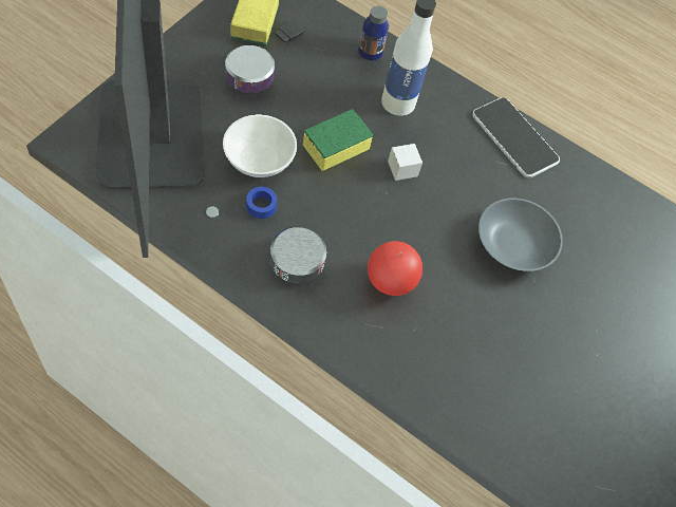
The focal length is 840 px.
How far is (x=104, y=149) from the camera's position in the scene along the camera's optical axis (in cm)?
133.6

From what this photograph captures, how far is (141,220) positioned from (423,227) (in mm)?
478

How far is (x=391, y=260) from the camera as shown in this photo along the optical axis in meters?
1.22

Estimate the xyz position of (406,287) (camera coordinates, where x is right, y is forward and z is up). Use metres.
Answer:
(0.100, 1.233, -0.050)

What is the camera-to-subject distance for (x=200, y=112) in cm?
139.6

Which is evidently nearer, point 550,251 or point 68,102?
point 550,251

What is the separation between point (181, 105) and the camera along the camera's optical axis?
55.09 inches

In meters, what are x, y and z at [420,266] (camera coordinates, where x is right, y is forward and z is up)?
(0.122, 1.243, -0.020)

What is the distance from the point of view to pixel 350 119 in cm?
138.8

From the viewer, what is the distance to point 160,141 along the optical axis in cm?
134.9

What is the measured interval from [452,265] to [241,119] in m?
0.41

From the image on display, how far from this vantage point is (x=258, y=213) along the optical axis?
1.31 meters

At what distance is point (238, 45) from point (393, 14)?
1.27 m

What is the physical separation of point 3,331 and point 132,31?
1204 mm

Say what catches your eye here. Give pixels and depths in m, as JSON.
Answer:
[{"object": "sponge", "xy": [337, 139], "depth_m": 1.364}, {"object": "bowl", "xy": [260, 145], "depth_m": 1.385}, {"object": "bottle", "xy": [410, 61], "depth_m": 1.343}, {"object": "can", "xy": [298, 255], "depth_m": 1.253}]

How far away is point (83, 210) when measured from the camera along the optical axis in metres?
2.16

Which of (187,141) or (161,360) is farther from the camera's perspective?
(187,141)

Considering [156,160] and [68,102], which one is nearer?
[156,160]
